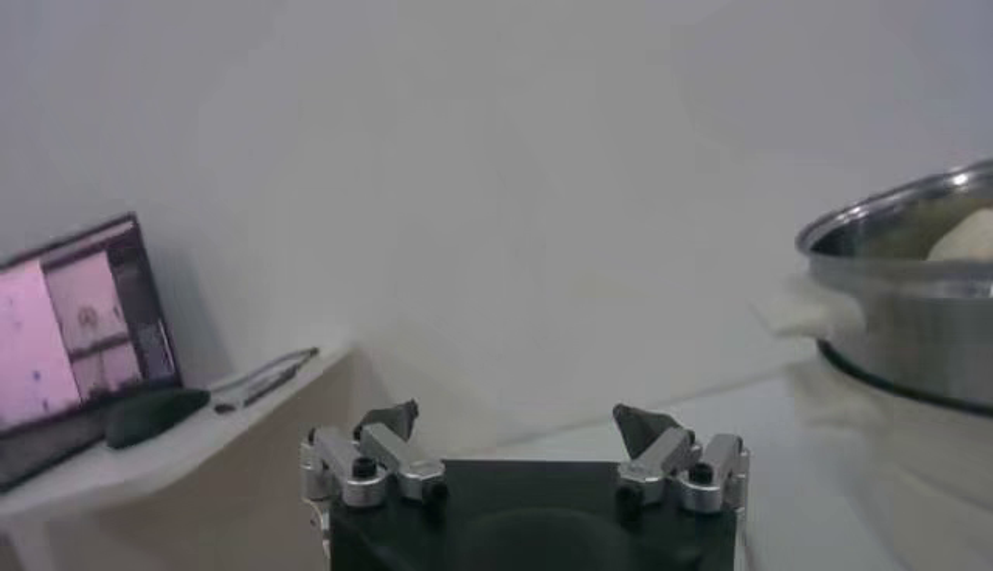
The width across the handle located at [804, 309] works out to 6.3 cm.
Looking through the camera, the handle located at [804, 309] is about 29.4 cm away.
